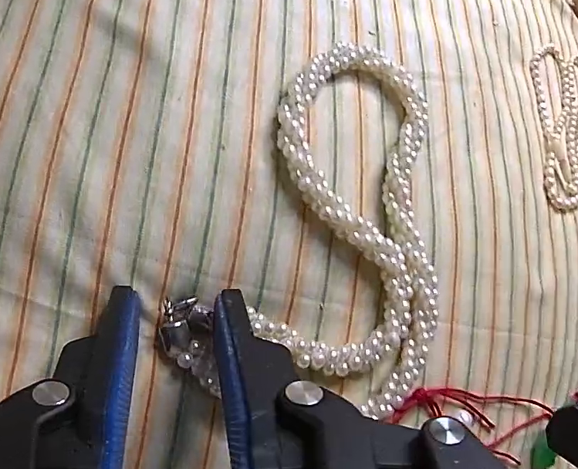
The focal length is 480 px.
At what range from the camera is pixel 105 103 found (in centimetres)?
12.3

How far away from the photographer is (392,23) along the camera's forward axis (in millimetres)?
169

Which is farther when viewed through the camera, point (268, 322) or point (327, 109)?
point (327, 109)

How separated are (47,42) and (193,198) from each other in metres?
0.065

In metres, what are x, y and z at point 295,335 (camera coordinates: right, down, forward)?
(0.002, 0.028, 0.130)

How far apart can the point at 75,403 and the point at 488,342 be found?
0.437 feet

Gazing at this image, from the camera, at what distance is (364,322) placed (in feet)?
0.455

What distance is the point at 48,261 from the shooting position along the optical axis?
0.359 feet

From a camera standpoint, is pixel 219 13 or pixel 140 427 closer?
pixel 140 427

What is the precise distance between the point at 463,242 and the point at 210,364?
0.093m

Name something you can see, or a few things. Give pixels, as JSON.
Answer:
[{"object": "thick twisted pearl necklace", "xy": [354, 157]}]

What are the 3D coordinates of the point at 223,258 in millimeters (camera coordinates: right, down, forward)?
(-17, 6, 127)

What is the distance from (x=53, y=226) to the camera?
0.366 feet

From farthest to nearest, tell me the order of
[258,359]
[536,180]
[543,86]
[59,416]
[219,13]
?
1. [543,86]
2. [536,180]
3. [219,13]
4. [258,359]
5. [59,416]

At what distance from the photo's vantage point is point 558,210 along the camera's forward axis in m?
0.181

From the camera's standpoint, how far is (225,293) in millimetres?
117

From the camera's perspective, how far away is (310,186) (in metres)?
0.140

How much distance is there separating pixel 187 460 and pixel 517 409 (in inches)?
4.67
